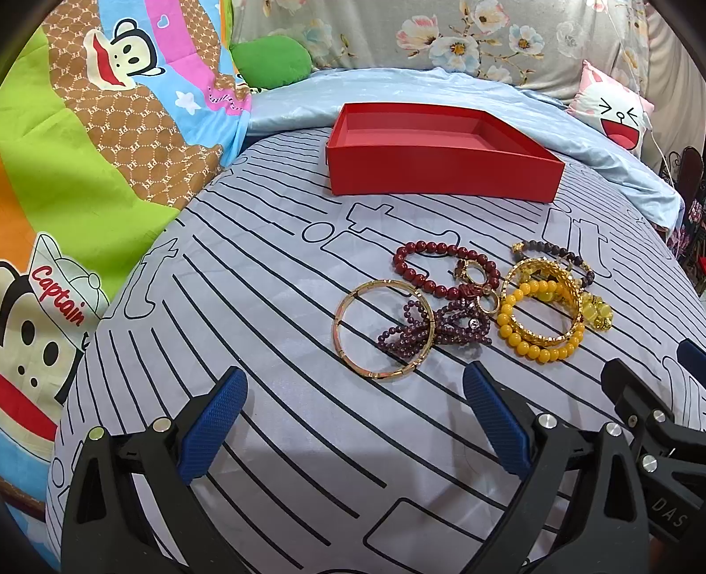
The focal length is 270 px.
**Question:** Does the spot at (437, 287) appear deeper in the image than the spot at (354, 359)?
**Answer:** yes

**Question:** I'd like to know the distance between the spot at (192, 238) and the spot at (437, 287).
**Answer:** approx. 8.4 in

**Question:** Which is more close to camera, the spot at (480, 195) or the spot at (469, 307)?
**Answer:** the spot at (469, 307)

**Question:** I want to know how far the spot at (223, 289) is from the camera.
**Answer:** approx. 6.8 in

